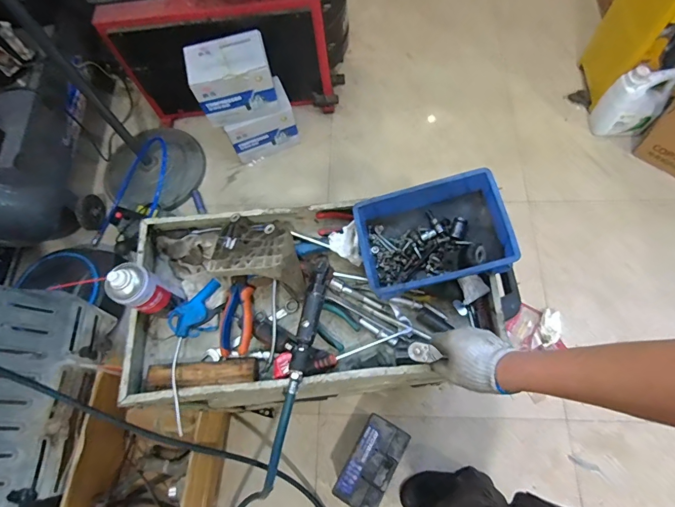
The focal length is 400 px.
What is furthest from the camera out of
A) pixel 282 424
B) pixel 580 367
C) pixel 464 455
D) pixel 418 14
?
pixel 418 14

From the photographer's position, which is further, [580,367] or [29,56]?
[29,56]

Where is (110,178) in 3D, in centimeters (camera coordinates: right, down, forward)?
(-101.1, -33.3, 178.0)

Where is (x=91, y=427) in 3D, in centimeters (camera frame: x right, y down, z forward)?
(-70.3, 49.6, 114.5)

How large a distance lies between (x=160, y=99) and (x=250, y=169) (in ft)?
1.651

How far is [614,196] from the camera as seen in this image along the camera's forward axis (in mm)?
1541

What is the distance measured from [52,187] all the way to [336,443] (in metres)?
1.330

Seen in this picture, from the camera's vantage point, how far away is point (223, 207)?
1658 millimetres

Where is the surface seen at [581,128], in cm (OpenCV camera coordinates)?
(106.8, -54.8, 171.5)

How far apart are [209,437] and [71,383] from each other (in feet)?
1.471

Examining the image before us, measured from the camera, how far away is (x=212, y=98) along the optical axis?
56.51 inches

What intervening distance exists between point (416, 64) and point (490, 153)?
2.054 feet

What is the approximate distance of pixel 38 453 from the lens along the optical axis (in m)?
1.088

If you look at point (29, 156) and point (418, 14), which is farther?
point (418, 14)

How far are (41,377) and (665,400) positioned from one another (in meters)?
1.365

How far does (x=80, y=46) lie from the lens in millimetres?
1608

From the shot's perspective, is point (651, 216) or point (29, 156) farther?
point (651, 216)

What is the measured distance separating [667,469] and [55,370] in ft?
5.913

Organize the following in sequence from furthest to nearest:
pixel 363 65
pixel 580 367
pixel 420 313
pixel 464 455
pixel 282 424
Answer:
pixel 363 65
pixel 464 455
pixel 420 313
pixel 282 424
pixel 580 367

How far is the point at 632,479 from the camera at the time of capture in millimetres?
1168

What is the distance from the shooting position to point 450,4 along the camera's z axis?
2.095 metres

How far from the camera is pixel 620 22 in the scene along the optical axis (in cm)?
149.6

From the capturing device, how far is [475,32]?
210.0 cm
